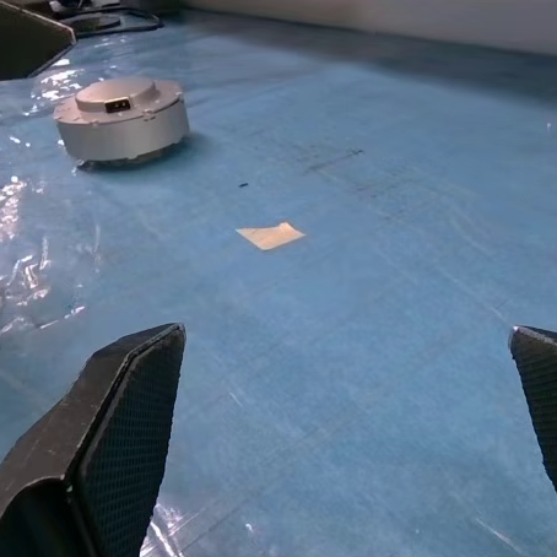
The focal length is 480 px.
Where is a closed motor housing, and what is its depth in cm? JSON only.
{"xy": [123, 119], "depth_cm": 31.6}
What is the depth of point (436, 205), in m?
0.278
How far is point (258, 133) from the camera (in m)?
0.388
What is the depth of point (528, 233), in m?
0.250
